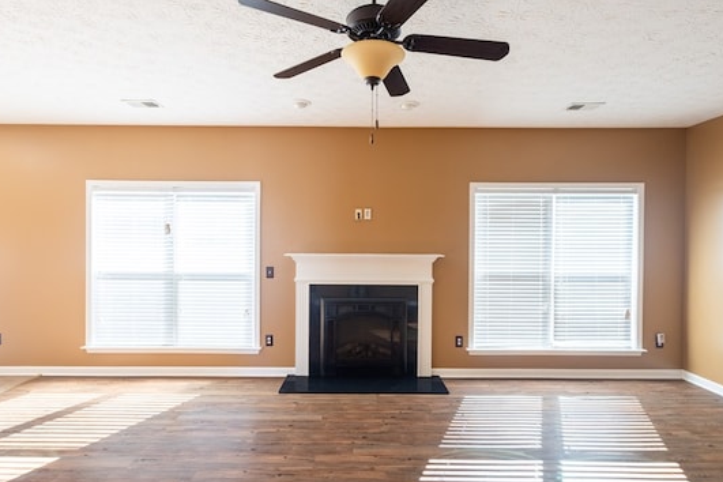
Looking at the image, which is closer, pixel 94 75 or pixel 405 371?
pixel 94 75

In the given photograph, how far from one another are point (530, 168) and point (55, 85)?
423cm

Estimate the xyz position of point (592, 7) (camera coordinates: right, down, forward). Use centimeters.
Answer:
(118, -119, 219)

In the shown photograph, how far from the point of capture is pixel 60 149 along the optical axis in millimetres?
4307

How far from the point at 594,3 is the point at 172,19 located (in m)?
2.20

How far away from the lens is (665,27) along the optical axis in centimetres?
238

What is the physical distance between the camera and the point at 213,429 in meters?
3.09

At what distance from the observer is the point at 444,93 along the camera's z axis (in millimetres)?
3382

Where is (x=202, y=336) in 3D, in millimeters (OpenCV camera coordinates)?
(-1637, 988, 4343)

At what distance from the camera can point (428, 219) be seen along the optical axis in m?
4.38

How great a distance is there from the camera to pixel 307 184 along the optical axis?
173 inches

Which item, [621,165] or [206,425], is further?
[621,165]

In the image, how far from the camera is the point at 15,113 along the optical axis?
3.93 meters

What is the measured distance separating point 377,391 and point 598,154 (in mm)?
3238

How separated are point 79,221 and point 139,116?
4.20 ft

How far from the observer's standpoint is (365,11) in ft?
6.00

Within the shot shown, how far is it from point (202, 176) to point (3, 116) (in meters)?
1.87

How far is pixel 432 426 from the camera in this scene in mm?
3176

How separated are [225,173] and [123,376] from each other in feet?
7.61

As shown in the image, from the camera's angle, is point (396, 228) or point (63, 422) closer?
point (63, 422)

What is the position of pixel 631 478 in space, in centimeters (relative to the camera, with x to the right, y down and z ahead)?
(159, 140, 250)
